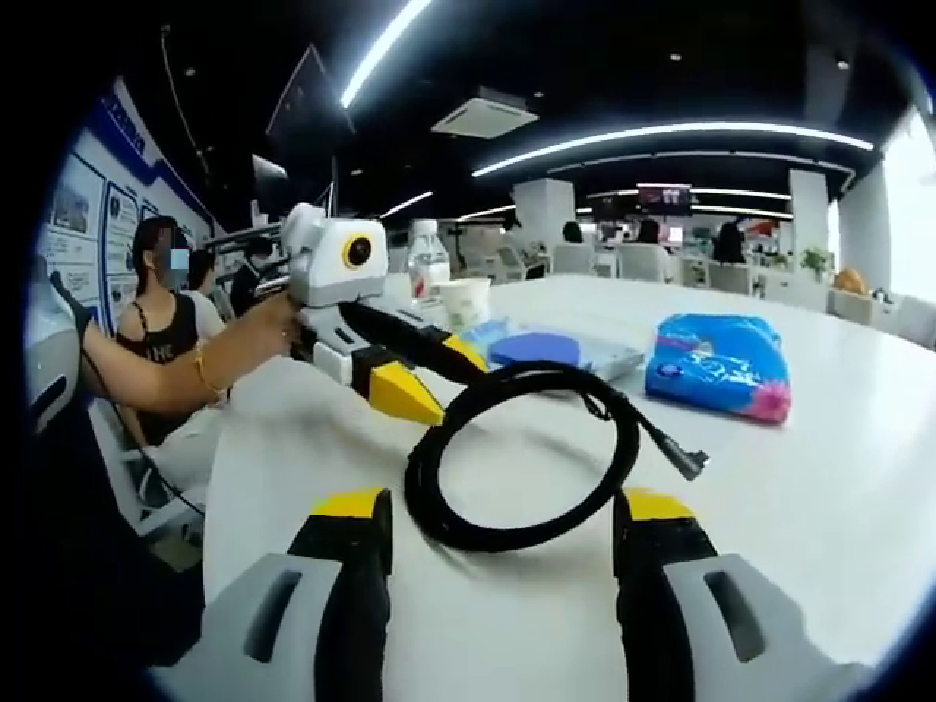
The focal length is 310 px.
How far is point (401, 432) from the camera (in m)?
0.230
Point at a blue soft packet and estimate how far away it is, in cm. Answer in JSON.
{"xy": [717, 361], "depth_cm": 21.2}
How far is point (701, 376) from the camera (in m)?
0.213
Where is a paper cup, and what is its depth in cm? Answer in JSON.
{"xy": [465, 299], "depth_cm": 39.8}
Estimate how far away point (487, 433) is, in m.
0.223
